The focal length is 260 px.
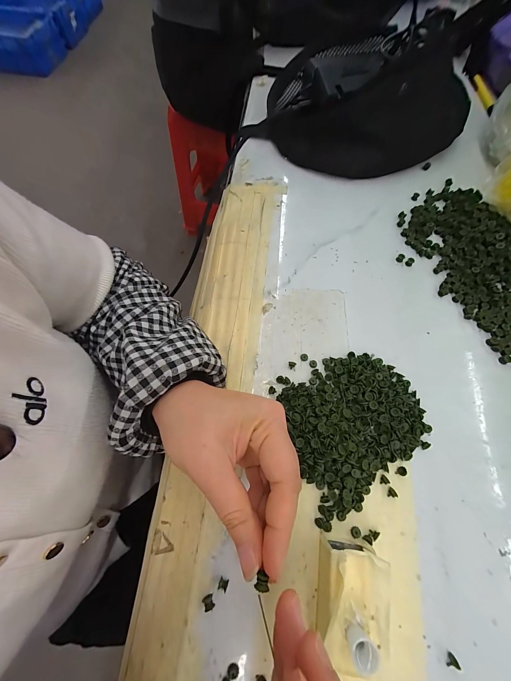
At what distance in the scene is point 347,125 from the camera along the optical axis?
307 mm

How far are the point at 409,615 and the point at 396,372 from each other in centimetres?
17.1

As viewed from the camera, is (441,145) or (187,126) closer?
(441,145)

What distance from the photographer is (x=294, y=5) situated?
0.436 metres

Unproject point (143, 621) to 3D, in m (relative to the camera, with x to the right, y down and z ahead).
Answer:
(-0.076, 0.191, 0.176)

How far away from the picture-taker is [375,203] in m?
0.324

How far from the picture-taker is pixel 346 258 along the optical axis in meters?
0.294

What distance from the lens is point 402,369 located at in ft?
0.791

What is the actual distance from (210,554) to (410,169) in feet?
1.556

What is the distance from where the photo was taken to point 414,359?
247 mm

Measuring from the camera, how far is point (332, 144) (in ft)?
1.061

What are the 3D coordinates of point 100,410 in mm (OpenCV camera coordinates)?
(-125, 57, 209)

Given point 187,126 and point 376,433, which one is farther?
point 187,126

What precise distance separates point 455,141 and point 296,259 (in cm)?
28.9

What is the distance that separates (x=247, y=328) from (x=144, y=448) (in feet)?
0.437

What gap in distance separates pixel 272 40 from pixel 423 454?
69.7 cm

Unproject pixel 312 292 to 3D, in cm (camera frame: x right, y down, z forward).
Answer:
(6.0, -5.1, 27.6)

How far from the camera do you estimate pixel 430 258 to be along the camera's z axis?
288 millimetres

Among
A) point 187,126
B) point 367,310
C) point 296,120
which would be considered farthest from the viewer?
point 187,126

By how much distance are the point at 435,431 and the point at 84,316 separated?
1.103 ft

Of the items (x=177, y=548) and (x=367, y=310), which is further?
(x=367, y=310)

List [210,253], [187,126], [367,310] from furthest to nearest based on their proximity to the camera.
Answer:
[187,126] > [210,253] > [367,310]

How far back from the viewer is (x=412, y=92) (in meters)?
0.298
